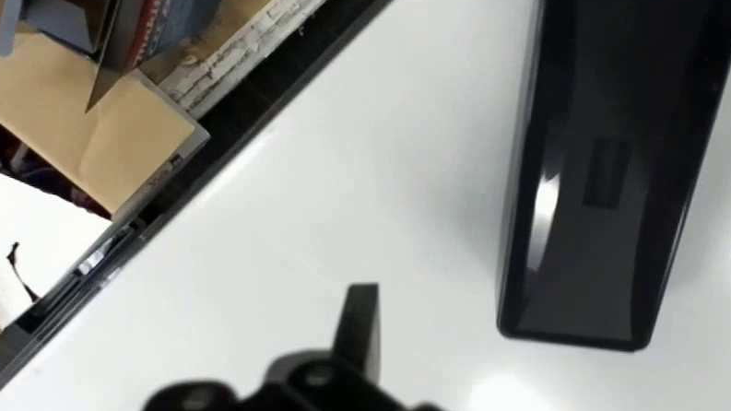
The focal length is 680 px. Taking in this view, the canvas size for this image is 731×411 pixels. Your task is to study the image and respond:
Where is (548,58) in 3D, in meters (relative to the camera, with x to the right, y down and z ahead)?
(0.049, -0.039, 0.177)

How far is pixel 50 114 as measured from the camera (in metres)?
0.928

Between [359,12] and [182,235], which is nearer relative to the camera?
[182,235]

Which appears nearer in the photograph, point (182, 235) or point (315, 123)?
point (315, 123)

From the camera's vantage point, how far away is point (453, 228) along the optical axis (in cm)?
22.5

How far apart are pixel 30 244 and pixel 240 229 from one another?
3.011 feet

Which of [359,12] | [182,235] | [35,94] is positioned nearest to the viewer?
[182,235]

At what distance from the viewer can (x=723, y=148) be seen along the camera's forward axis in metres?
0.192

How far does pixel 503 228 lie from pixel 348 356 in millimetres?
109

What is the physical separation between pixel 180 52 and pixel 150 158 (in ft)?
0.741

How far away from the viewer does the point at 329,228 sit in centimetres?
23.5

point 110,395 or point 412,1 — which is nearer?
point 412,1

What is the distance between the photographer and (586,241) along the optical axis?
7.92 inches

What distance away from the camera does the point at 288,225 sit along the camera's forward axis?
23.8cm

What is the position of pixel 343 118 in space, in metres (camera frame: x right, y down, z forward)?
(-0.006, -0.027, 0.215)

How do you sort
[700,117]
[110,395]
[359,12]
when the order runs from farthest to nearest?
1. [359,12]
2. [110,395]
3. [700,117]

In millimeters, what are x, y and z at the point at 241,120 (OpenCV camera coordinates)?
(-231, -161, 1323)

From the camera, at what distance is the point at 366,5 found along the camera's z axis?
3.833 ft

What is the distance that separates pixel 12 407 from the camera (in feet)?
1.043

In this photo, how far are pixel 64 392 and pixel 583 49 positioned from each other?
0.847 ft

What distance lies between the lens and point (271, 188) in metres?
0.232

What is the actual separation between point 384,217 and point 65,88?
0.826m
